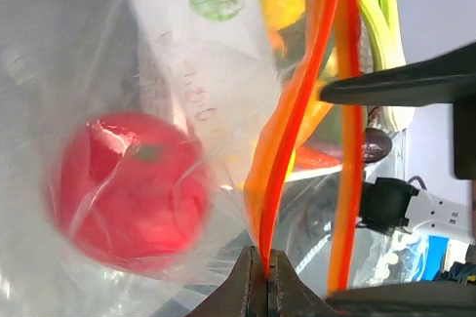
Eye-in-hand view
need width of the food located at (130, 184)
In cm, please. 14.5
